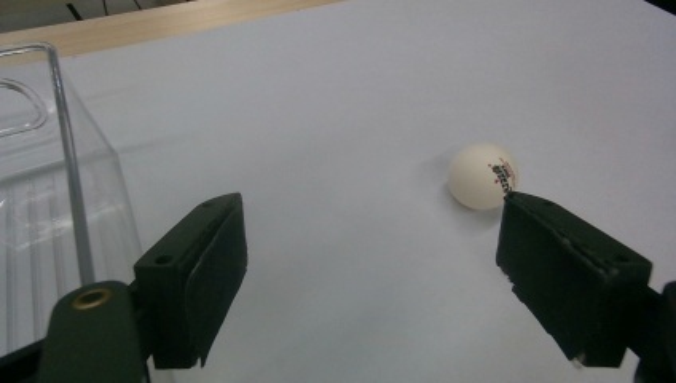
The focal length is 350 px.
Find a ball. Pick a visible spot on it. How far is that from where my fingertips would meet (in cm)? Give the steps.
Where the fingertips would meet: pixel (367, 214), depth ~ 11.4 cm
Ball: pixel (480, 174), depth ~ 19.1 cm
Forward = object depth - fingertip depth = 19.1 - 11.4 = 7.7 cm
Right of the fingertips ~ 6.9 cm
Down from the fingertips ~ -1.7 cm
Distance = sqrt(forward**2 + right**2 + down**2) = sqrt(7.7**2 + 6.9**2 + (-1.7)**2) = 10.5 cm
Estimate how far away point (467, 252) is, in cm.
19.9
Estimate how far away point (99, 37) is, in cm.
32.4
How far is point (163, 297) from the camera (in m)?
0.064
